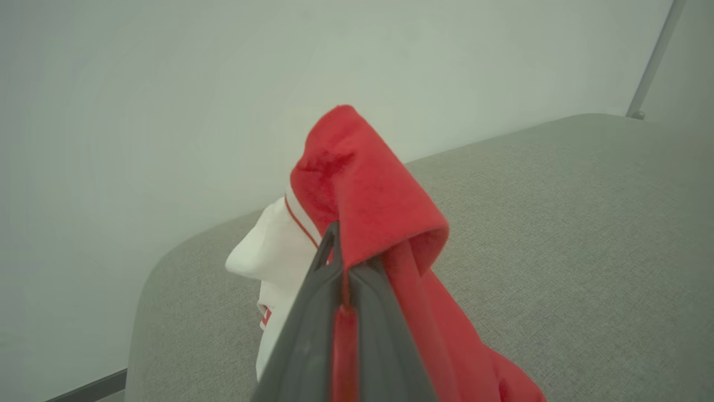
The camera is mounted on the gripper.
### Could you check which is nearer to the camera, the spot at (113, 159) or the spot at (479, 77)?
spot at (113, 159)

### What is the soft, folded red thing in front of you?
A piece of red fabric

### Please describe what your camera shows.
A dark gripper is at a bunched-up red and white cloth, with a grey textured surface and a pale wall behind it.

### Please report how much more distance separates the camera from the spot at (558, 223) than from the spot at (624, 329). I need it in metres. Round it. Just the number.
0.08

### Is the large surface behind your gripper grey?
Yes, it is grey

